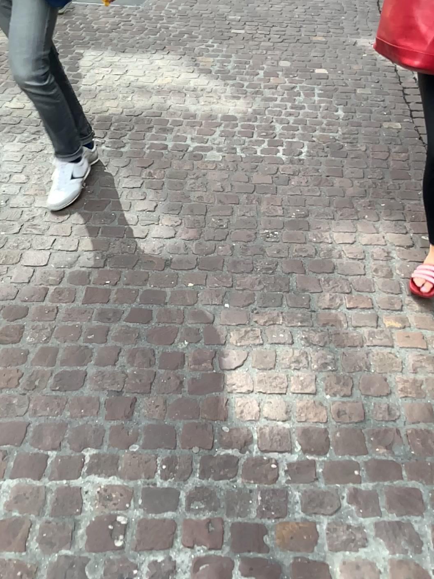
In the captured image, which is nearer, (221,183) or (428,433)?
(428,433)

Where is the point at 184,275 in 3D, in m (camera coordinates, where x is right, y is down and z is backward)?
(-0.12, -0.05, -2.41)

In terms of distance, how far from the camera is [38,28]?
8.02 feet

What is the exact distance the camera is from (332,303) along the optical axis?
7.50ft

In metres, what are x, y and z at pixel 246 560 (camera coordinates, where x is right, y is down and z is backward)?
(0.07, 0.62, -1.54)

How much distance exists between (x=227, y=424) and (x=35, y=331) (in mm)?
729

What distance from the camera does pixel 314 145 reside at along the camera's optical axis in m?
3.31

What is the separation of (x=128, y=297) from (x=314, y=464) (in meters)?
0.90

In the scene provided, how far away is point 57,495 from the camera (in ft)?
5.52

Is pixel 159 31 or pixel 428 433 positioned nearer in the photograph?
pixel 428 433

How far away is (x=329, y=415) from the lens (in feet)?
6.20

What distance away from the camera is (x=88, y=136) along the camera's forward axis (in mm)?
2974

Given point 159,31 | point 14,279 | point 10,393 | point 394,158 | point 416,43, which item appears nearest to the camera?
point 416,43

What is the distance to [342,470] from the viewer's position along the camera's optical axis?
1.74 m

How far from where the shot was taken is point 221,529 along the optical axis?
1.61 meters

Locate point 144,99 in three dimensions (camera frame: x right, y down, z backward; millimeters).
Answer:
(-425, -1106, -3774)

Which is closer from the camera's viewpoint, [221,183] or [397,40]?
[397,40]

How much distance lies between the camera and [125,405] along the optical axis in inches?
75.5

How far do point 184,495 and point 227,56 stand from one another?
3.44 metres

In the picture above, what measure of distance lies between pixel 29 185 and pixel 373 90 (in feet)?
7.18

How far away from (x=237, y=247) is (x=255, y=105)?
147cm

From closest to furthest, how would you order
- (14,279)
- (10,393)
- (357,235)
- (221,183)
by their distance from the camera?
(10,393) < (14,279) < (357,235) < (221,183)

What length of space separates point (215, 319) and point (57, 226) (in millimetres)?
869
